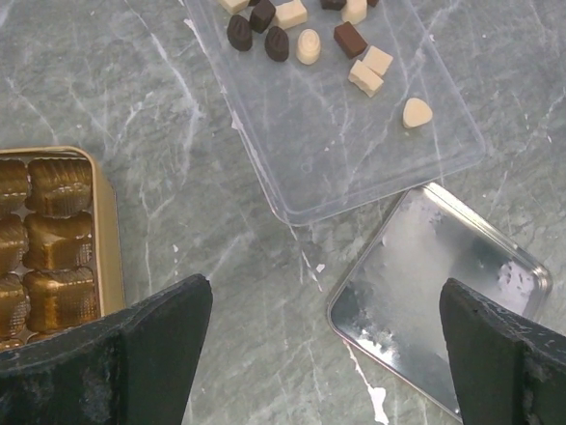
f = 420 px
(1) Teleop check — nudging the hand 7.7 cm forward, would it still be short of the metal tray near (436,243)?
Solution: Yes
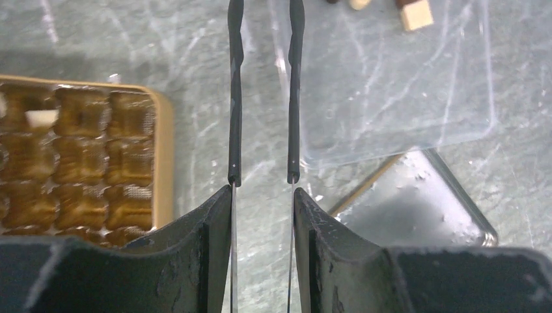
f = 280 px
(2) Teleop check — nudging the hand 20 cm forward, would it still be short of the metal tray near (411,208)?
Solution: No
